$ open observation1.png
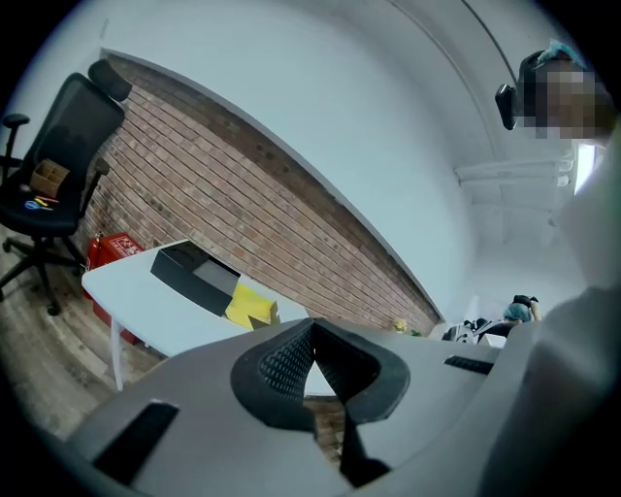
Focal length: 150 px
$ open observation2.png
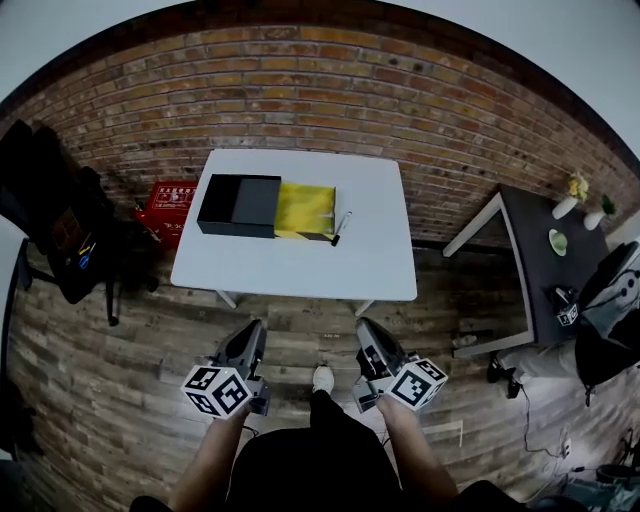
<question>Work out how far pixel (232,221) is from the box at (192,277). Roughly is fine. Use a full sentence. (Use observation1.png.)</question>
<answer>The 3D distance between pixel (232,221) and the box at (192,277) comes to 44 centimetres.</answer>
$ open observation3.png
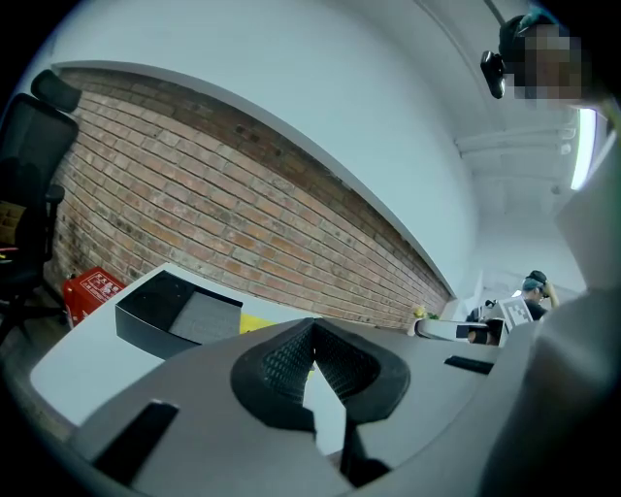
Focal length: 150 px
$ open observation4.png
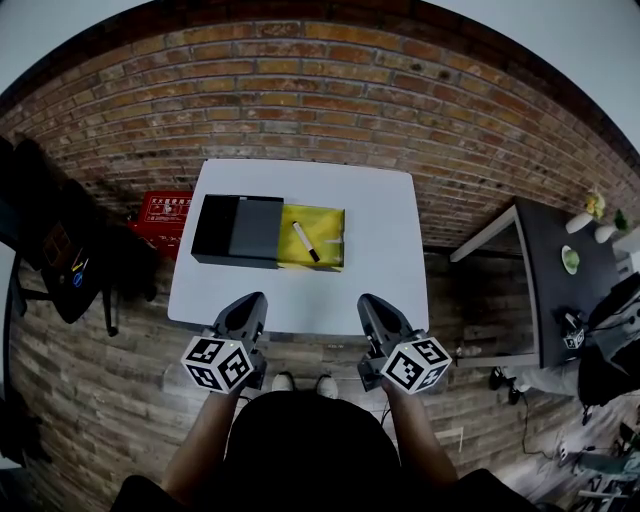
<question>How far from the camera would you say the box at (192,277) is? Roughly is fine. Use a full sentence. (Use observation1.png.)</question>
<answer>From the lens, the box at (192,277) is about 33 centimetres away.</answer>
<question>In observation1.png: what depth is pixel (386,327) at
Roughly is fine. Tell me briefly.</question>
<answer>Looking through the camera, pixel (386,327) is about 131 centimetres away.</answer>
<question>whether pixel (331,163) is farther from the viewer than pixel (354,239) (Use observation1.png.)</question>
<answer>No</answer>
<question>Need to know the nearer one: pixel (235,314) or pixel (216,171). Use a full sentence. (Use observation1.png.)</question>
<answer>When pixel (235,314) and pixel (216,171) are compared by distance to the camera, the closer is pixel (235,314).</answer>
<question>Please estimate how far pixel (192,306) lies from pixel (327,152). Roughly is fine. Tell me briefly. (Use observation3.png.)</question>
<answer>Pixel (192,306) and pixel (327,152) are 65 centimetres apart.</answer>
